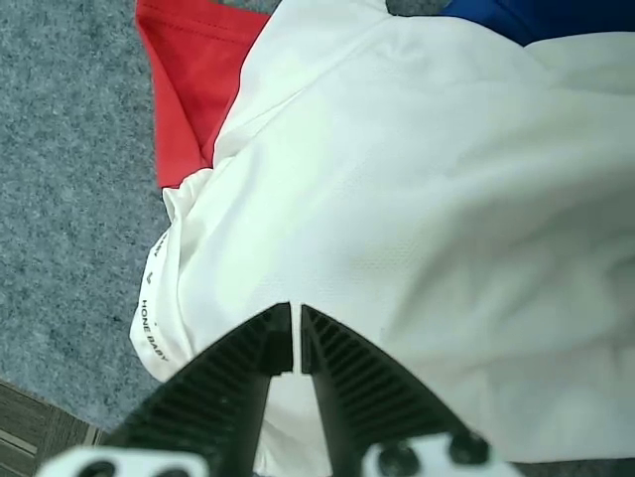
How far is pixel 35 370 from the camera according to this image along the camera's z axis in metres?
0.288

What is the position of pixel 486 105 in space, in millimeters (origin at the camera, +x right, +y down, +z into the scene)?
(58, -46, 153)

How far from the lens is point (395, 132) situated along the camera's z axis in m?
0.157

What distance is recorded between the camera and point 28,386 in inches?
11.42

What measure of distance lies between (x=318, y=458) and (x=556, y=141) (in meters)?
0.159

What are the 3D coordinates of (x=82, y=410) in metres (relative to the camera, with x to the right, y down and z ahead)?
(-0.149, 0.109, 0.288)

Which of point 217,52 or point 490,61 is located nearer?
point 490,61

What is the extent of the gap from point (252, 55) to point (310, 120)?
60mm

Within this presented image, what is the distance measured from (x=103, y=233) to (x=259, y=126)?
12.9 cm

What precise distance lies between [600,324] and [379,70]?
4.99 inches

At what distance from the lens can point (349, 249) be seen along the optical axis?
0.491 ft

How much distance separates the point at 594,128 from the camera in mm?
142

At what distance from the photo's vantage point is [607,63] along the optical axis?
15.2 cm

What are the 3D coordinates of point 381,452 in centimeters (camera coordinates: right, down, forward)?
(1.1, 3.7, 7.7)

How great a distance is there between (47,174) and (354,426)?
0.253 metres

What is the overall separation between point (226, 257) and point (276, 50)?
0.100m

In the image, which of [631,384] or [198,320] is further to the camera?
[631,384]

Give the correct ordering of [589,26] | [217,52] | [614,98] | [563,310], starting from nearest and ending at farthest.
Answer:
[614,98] < [563,310] < [589,26] < [217,52]

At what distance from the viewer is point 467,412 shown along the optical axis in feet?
0.541

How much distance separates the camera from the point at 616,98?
14.3cm

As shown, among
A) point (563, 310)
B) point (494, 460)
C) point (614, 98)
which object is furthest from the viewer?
point (563, 310)

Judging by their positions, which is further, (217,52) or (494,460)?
(217,52)

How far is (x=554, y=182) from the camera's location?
146 millimetres
